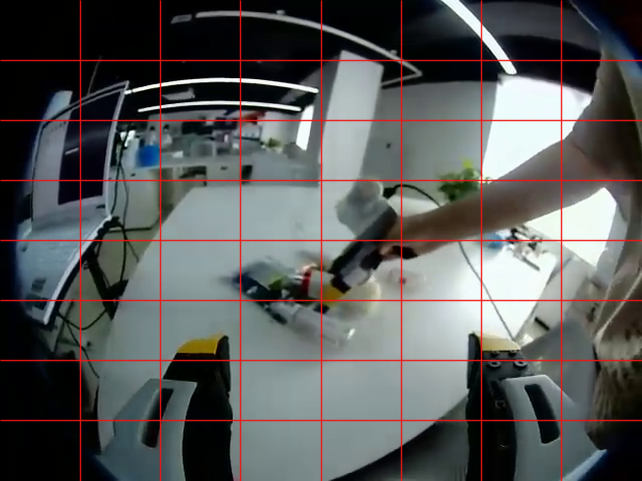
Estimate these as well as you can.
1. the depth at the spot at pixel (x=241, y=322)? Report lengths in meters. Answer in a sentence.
The spot at pixel (x=241, y=322) appears at a camera distance of 0.27 metres.
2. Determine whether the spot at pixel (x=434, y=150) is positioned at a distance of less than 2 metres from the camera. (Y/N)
N.
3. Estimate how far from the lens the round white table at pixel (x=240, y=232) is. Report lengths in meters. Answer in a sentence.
Looking through the camera, the round white table at pixel (x=240, y=232) is about 0.53 metres away.
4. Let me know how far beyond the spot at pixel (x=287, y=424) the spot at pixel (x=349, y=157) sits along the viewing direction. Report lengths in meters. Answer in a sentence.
The spot at pixel (x=349, y=157) sits deeper in the scene than the spot at pixel (x=287, y=424), by 2.70 metres.
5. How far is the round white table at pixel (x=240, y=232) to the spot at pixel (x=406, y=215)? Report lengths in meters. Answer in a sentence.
From the round white table at pixel (x=240, y=232) to the spot at pixel (x=406, y=215) it is 0.78 metres.
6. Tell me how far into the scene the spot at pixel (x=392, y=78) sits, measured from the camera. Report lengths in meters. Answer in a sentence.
Along the camera's viewing axis, the spot at pixel (x=392, y=78) is 2.64 metres out.
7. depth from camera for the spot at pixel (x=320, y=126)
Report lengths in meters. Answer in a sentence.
The distance between the lens and the spot at pixel (x=320, y=126) is 2.55 metres.
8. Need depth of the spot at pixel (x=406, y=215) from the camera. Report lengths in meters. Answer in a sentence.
From the lens, the spot at pixel (x=406, y=215) is about 1.02 metres away.
